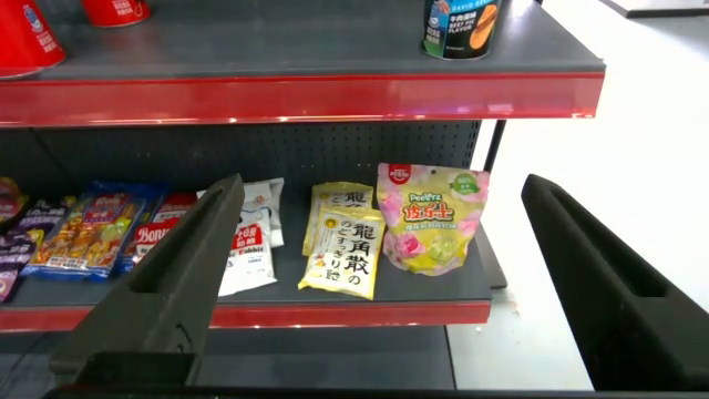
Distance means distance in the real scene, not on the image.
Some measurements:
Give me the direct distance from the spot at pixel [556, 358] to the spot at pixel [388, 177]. 97.4 cm
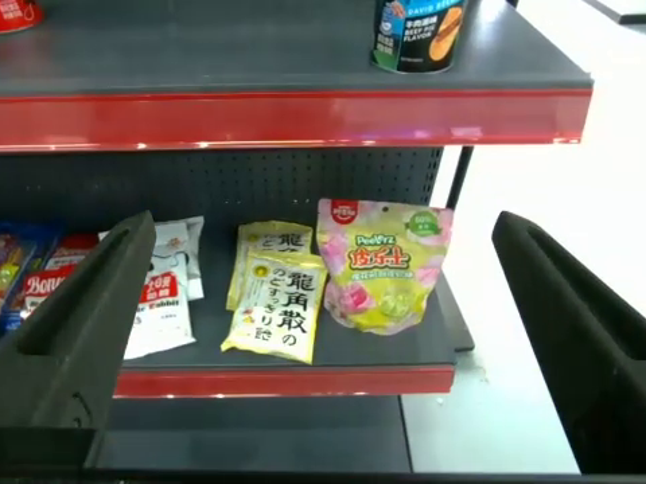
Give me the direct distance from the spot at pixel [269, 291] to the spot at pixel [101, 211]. 35.7 cm
